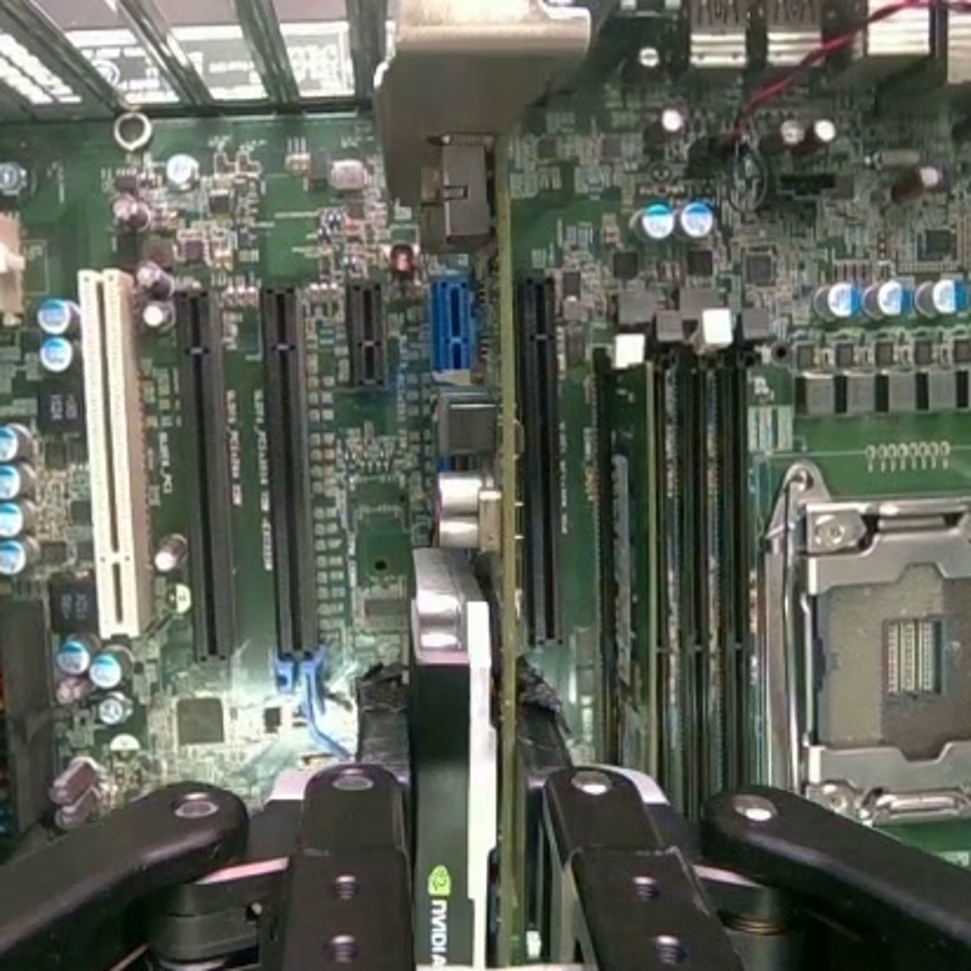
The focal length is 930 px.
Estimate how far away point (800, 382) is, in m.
0.229
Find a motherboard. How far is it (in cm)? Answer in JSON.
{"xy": [831, 320], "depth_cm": 23.0}
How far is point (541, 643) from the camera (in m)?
0.230
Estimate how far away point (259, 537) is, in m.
0.230
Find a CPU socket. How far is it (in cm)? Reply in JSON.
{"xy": [911, 619], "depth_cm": 23.5}
